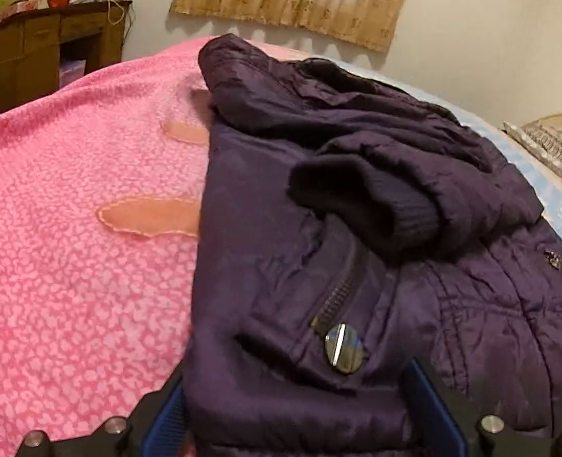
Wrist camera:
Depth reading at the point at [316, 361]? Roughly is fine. 86 mm
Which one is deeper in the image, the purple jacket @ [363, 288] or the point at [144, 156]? The point at [144, 156]
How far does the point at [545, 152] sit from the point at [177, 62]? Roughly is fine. 1476 mm
